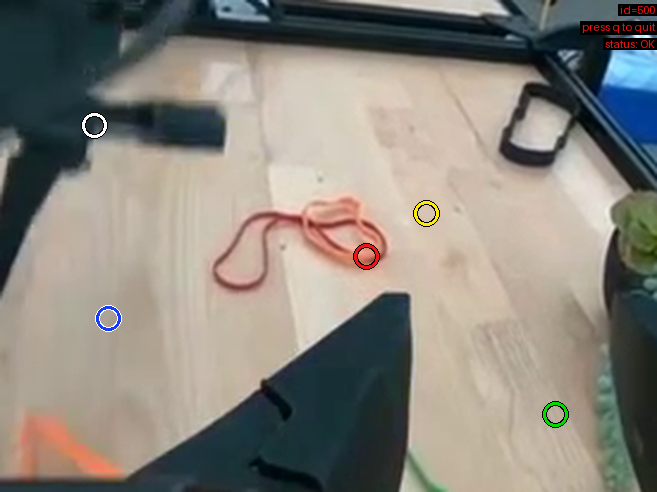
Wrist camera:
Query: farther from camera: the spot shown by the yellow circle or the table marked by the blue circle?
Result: spot shown by the yellow circle
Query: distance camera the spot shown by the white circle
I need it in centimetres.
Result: 33.2
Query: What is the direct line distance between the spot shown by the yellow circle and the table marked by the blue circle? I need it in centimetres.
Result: 22.3
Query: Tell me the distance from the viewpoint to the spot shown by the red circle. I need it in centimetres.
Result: 49.8
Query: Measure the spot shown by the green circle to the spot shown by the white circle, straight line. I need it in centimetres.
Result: 27.2
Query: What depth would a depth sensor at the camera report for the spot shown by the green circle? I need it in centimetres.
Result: 41.2
